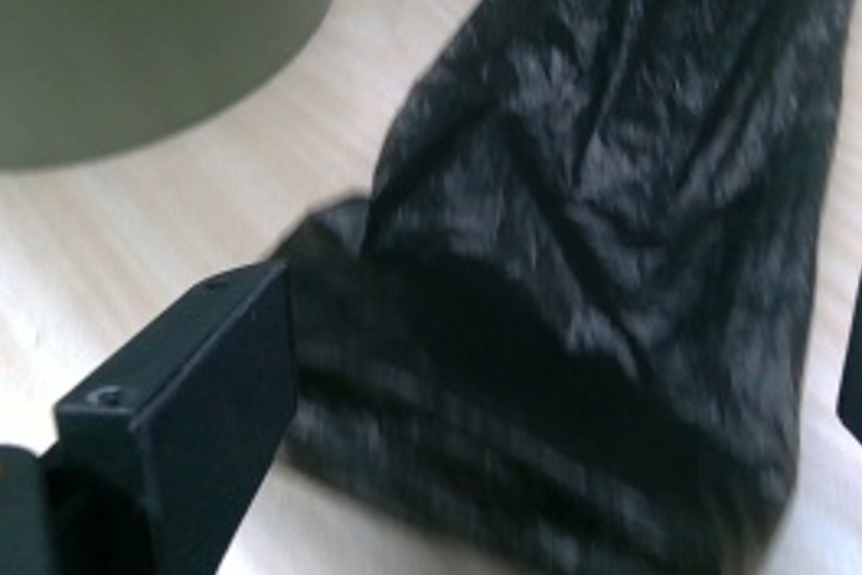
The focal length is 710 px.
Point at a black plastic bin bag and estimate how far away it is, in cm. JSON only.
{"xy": [553, 292], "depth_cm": 15.0}
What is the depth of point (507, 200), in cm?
16.9
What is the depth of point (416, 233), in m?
0.163
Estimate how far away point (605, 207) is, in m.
0.173
